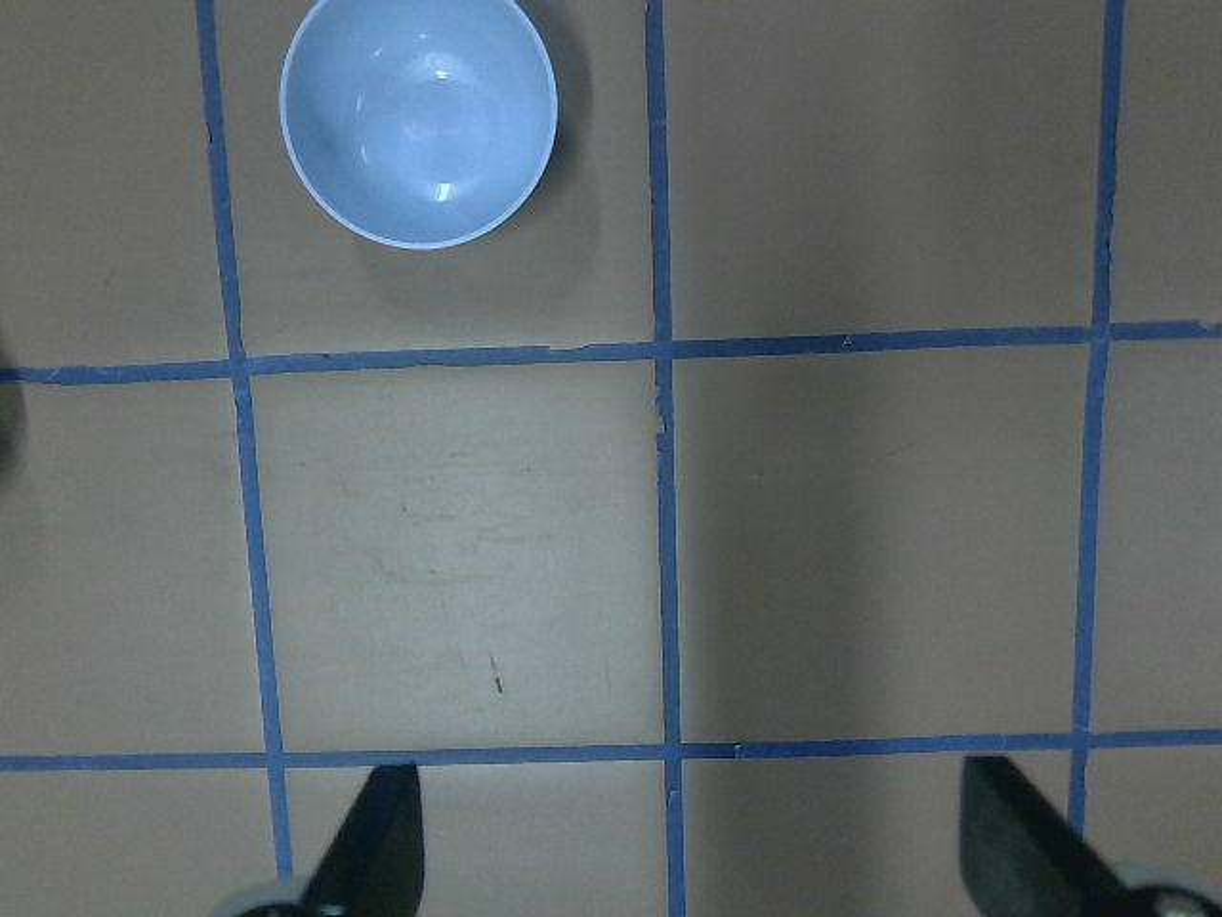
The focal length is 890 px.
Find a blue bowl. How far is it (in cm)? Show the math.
Position in the image: (417, 104)
Edge pixels: (281, 124), (554, 124)
Size in the image = 554 − 281 = 273 px
Real size ≈ 13.3 cm
Distance from the camera = focal length × real size / size in the image = 890 × 13.3 / 273 = 43.4 cm
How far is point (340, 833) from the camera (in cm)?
12.3
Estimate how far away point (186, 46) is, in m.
0.480
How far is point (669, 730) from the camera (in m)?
0.530
